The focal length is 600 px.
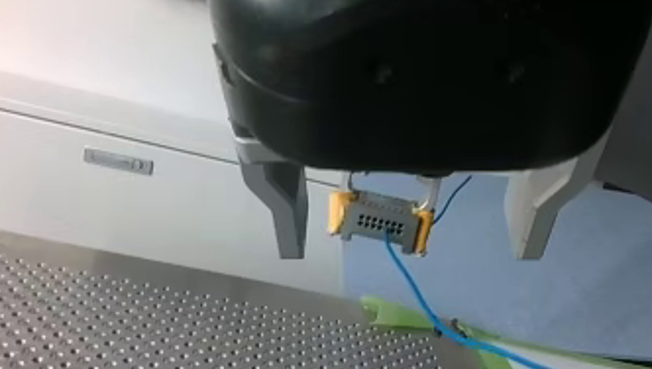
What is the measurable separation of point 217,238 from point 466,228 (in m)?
0.474

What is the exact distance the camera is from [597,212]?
1096mm

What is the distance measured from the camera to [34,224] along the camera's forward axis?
113.8 centimetres

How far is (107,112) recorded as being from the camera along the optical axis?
1171mm

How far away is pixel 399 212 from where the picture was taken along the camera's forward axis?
0.355 metres

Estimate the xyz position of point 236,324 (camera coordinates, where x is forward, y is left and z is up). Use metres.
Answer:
(0.580, 0.086, -0.136)

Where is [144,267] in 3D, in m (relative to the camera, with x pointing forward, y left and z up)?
(0.654, 0.195, -0.090)

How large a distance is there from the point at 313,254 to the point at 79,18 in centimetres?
68.9

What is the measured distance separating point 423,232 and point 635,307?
2.078 ft

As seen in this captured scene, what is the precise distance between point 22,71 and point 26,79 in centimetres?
4.1

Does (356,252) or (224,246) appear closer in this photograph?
(356,252)

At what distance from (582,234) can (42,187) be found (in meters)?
0.967

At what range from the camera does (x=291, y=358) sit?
0.540 m

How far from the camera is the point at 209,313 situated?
1.928 feet

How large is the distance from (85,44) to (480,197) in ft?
2.859

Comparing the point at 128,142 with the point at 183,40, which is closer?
the point at 128,142

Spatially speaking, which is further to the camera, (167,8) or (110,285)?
(167,8)

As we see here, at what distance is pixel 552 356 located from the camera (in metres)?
0.701

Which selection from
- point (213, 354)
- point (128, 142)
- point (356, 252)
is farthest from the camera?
point (128, 142)

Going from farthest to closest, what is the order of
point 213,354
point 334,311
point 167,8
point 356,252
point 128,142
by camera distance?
point 167,8, point 128,142, point 356,252, point 334,311, point 213,354

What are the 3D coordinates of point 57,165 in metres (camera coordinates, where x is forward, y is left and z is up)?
(1.109, 0.478, 0.032)

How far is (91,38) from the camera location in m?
1.301

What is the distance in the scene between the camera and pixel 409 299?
0.776 m
